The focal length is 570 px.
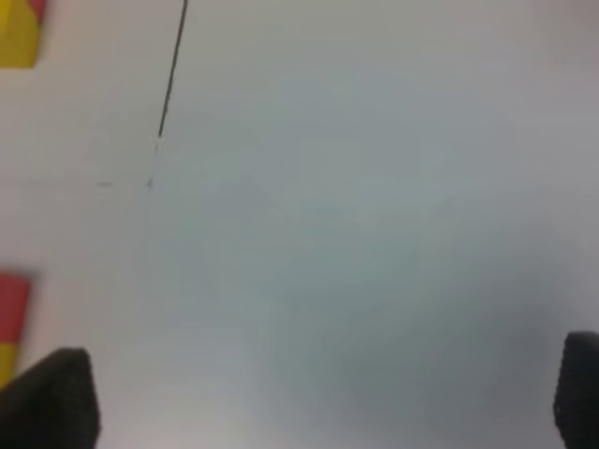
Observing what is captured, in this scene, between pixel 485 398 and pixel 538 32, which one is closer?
pixel 485 398

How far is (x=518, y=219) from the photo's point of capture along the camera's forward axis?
1.200 feet

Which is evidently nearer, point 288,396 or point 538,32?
point 288,396

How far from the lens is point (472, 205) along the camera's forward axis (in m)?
0.369

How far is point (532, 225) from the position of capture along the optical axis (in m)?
0.365

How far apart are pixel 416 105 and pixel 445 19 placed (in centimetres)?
7.3

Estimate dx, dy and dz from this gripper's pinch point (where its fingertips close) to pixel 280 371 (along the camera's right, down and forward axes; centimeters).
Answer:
(-1.5, 5.7, 21.9)

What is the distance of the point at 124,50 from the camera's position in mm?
403

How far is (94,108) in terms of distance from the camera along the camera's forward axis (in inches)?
15.36

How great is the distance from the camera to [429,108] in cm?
38.9

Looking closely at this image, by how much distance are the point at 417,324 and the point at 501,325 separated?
0.163ft

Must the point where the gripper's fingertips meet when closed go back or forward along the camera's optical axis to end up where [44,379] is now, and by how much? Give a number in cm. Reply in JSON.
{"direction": "back", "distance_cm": 1.9}

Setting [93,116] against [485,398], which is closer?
[485,398]

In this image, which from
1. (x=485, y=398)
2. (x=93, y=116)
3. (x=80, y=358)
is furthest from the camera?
(x=93, y=116)

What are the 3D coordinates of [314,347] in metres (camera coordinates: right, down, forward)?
(0.008, 0.073, 0.343)

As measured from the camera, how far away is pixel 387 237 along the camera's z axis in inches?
14.29

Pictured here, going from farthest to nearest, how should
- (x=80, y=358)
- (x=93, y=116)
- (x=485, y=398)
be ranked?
(x=93, y=116), (x=485, y=398), (x=80, y=358)

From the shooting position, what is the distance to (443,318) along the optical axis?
0.348 m

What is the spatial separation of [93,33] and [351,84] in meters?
0.186

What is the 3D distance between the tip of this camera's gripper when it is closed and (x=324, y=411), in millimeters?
226

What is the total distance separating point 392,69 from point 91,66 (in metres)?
0.209

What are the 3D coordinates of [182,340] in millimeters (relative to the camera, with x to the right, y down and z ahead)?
(-71, 69, 344)

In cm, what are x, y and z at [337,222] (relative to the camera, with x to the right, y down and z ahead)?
(2.3, -0.2, 36.6)

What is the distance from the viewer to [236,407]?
0.333 m

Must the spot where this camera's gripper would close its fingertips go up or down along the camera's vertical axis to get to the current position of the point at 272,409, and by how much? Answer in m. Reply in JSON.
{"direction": "down", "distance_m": 0.077}

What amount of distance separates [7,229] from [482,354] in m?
0.304

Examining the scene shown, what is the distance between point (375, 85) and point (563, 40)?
0.451ft
